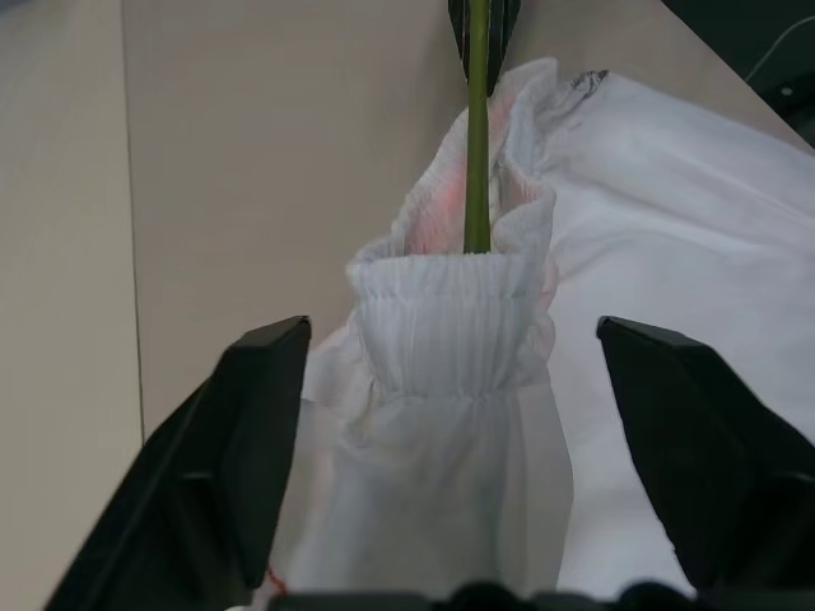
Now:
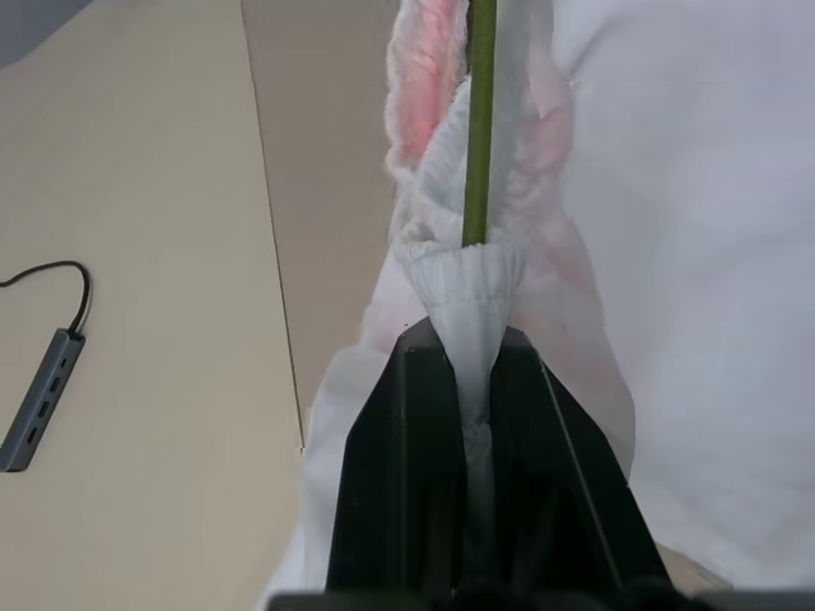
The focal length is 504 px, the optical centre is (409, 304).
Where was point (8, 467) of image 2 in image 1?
out of view
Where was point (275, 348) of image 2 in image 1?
[121, 405]
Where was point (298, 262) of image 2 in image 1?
[153, 315]
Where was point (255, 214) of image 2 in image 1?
[111, 264]
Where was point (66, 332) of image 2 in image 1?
out of view
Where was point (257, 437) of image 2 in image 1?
[92, 505]
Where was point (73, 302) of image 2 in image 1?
out of view
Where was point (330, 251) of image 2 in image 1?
[188, 304]
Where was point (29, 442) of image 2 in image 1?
out of view
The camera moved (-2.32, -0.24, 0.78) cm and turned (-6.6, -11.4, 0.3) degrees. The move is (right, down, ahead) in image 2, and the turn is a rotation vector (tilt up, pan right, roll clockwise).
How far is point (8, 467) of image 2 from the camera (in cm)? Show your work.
In image 1: out of view, so can't triangulate
Estimated depth ≈ 37.7 cm
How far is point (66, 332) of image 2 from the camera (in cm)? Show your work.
In image 1: out of view, so can't triangulate
Estimated depth ≈ 39.4 cm
